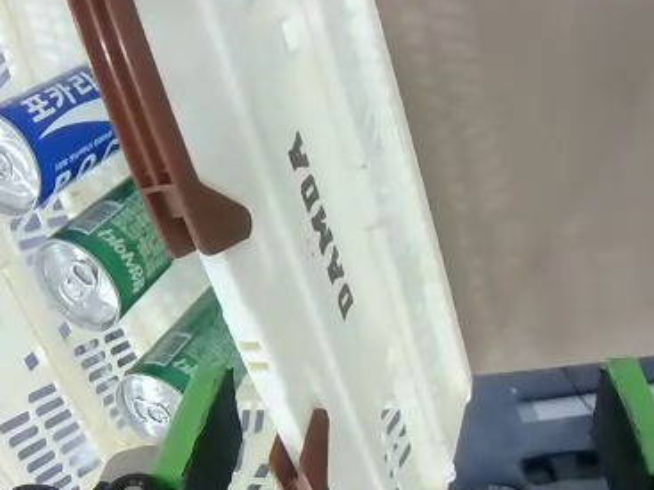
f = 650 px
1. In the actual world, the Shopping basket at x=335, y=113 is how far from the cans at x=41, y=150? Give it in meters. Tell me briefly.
The 3D distance between the Shopping basket at x=335, y=113 and the cans at x=41, y=150 comes to 0.131m.
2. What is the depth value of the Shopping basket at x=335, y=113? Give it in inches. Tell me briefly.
The Shopping basket at x=335, y=113 appears at a camera distance of 9.7in.
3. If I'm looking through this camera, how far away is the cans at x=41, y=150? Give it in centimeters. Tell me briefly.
In this image, the depth of the cans at x=41, y=150 is roughly 26.4cm.
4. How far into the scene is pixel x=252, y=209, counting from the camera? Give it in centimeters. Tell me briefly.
The distance from the camera to pixel x=252, y=209 is 17.9cm.
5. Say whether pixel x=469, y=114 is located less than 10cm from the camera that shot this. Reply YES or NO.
NO.
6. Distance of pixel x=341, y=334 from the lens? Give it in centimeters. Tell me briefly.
From the viewpoint of this photo, pixel x=341, y=334 is 22.6cm away.
